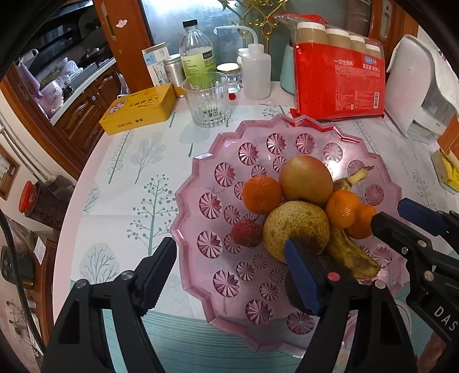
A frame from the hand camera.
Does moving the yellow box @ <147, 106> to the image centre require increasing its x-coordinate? Yes.
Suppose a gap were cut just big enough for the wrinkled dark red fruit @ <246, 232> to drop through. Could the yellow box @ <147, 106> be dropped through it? No.
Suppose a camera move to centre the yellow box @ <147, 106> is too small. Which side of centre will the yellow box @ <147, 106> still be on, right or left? Left.
